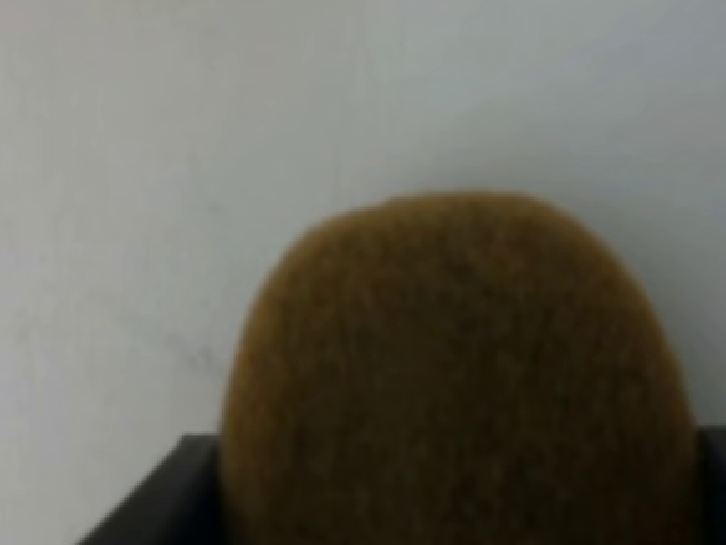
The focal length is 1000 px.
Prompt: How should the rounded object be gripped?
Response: Gently, without squeezing hard

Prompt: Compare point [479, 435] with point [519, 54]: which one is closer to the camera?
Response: Point [479, 435]

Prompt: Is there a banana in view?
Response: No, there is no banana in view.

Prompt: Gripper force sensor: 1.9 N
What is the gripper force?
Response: The gripper force is 1.9 N.

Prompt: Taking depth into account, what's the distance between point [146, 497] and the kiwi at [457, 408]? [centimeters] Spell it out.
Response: Three centimetres

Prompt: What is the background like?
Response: It is a plain, pale grey-white surface with a few faint marks.

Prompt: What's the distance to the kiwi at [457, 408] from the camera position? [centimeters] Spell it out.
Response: Eleven centimetres

